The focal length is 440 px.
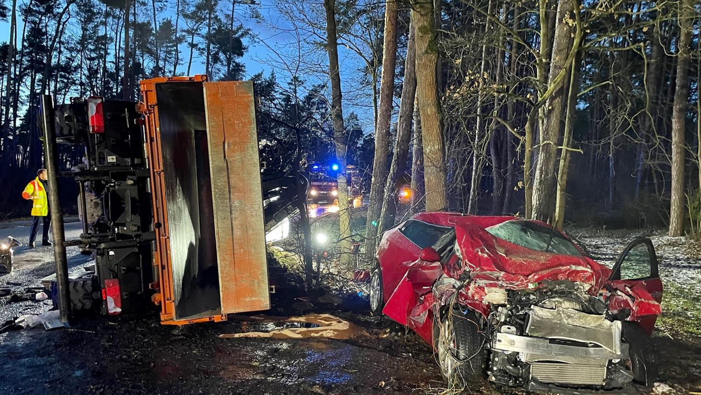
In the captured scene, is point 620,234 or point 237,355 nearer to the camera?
point 237,355

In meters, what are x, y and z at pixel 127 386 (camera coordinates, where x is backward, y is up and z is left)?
(-3.56, -1.54, 1.82)

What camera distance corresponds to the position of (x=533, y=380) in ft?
11.3

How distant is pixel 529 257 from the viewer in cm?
398

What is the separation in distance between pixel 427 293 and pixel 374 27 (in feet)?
30.2

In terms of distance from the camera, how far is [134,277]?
455cm

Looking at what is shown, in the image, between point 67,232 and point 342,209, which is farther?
point 67,232

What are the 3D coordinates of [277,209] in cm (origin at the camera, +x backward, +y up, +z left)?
(-678, -19, 113)

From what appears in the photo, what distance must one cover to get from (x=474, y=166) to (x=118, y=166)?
814 centimetres

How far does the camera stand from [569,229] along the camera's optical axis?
703 inches

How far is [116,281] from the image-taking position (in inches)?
175

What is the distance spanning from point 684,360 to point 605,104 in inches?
286

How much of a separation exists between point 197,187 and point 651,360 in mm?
5594

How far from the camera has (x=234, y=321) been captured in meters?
5.32

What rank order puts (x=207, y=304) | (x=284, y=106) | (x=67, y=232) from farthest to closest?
1. (x=67, y=232)
2. (x=284, y=106)
3. (x=207, y=304)

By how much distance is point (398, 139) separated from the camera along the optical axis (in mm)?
9391

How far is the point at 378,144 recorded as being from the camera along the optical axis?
9.60m

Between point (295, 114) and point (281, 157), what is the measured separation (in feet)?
4.30

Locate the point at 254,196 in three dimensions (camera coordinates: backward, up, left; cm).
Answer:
(-432, 1, 95)

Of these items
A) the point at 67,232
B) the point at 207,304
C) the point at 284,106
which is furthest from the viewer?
the point at 67,232

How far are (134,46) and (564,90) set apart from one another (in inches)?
1107

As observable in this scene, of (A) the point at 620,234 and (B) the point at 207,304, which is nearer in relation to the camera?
(B) the point at 207,304

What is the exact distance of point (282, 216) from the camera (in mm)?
6895
